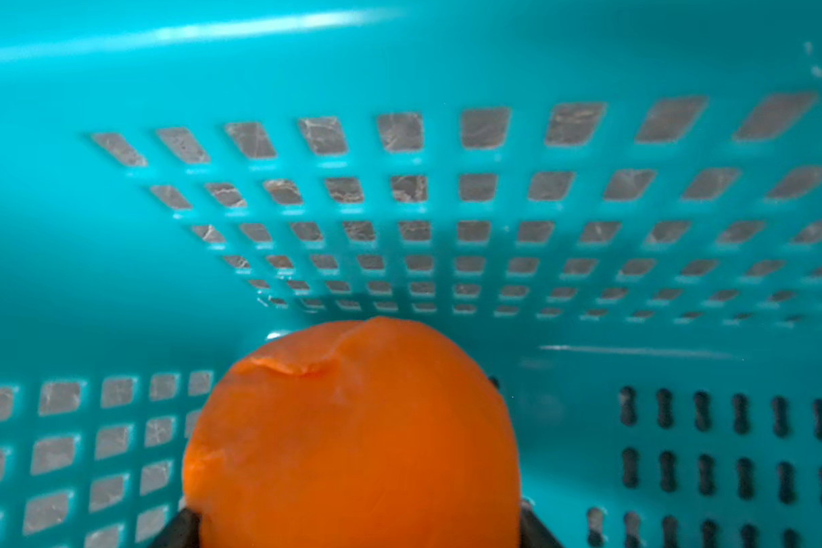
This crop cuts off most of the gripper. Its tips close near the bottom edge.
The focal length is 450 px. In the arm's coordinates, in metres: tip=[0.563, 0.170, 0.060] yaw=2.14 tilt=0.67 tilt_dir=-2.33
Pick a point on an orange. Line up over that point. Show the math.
Orange: at (351, 469)
Going straight down, the gripper lands at: (366, 528)
Error right in the picture ≈ 0.003 m
Error up in the picture ≈ 0.016 m
Picture right, in the arm's axes = (cos(yaw), sin(yaw)) = (cos(2.14), sin(2.14)) = (-0.539, 0.842)
Picture up, in the arm's axes = (-sin(yaw), cos(yaw)) = (-0.842, -0.539)
Move = error right * picture right + error up * picture up = 0.003 * (-0.539, 0.842) + 0.016 * (-0.842, -0.539) = (-0.015, -0.006) m
New position = tip + move = (0.563, 0.170) + (-0.015, -0.006) = (0.548, 0.164) m
Length of the move = sqrt((-0.015)^2 + (-0.006)^2) = 0.016 m
Lined up already (within 0.02 m)? 0.016 < 0.02, so yes
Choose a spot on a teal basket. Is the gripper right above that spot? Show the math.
Teal basket: at (626, 121)
Going straight down, the gripper lands at: (366, 528)
Error right in the picture ≈ 0.040 m
Error up in the picture ≈ 0.059 m
Picture right, in the arm's axes = (cos(yaw), sin(yaw)) = (cos(2.14), sin(2.14)) = (-0.539, 0.842)
Picture up, in the arm's axes = (-sin(yaw), cos(yaw)) = (-0.842, -0.539)
Move = error right * picture right + error up * picture up = 0.040 * (-0.539, 0.842) + 0.059 * (-0.842, -0.539) = (-0.071, 0.002) m
New position = tip + move = (0.563, 0.170) + (-0.071, 0.002) = (0.492, 0.172) m
Length of the move = sqrt((-0.071)^2 + 0.002^2) = 0.071 m
Lined up (within 0.02 m)? 0.071 >= 0.02, so no
